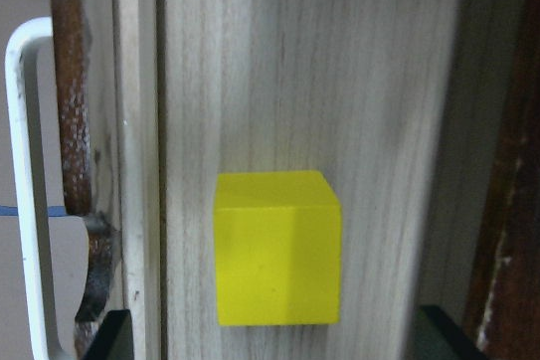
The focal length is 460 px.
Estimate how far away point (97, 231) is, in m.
0.17
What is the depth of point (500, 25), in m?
0.20
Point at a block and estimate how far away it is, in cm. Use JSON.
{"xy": [276, 249], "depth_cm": 17.6}
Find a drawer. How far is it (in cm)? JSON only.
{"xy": [311, 61], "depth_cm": 20.8}
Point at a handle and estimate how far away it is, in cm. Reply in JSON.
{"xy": [29, 190], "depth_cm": 18.8}
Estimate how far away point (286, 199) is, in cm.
18.1
